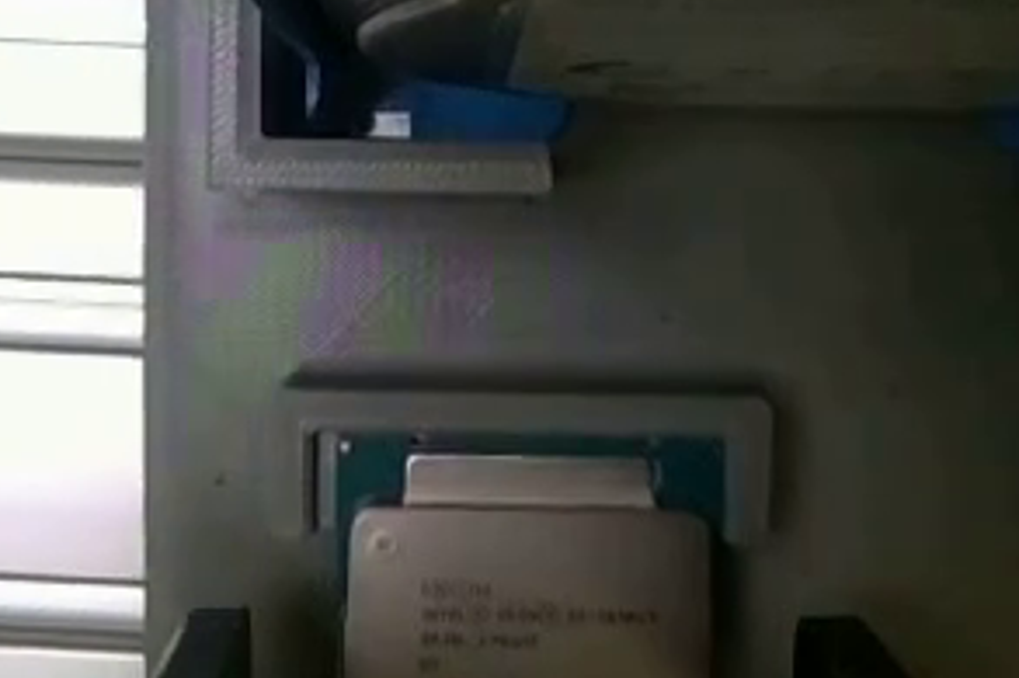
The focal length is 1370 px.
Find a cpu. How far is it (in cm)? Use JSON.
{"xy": [533, 665], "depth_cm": 15.8}
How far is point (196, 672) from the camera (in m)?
0.13
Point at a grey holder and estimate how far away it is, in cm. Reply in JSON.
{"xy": [533, 418], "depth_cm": 16.1}
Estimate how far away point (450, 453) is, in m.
0.16
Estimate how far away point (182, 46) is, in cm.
16.9
